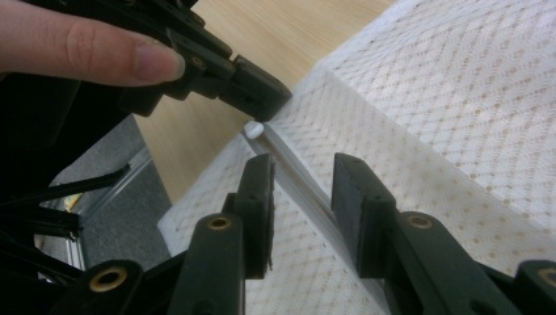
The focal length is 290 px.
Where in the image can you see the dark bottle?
dark bottle not visible
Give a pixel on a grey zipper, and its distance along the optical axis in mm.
(298, 172), 162 millimetres
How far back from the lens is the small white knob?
around 167 millimetres
